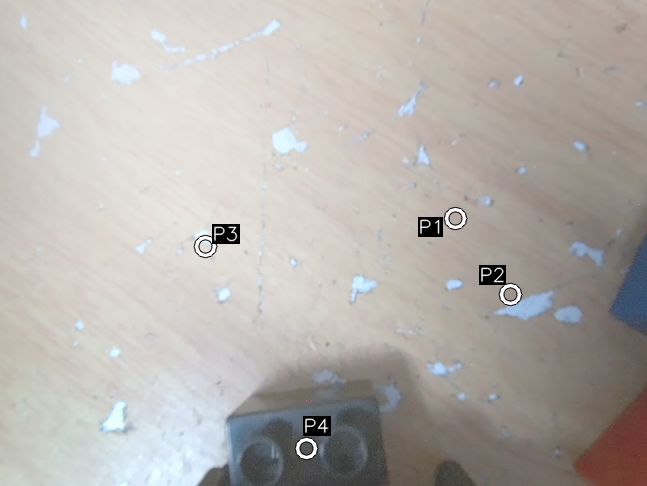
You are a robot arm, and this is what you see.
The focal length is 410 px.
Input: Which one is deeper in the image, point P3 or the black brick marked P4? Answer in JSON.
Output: {"answer": "point P3"}
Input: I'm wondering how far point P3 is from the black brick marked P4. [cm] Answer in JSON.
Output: {"answer_cm": 5.3}
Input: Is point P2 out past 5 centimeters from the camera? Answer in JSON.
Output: {"answer": true}
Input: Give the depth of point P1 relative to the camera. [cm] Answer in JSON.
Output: {"answer_cm": 10.5}
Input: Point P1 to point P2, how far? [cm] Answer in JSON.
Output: {"answer_cm": 2.2}
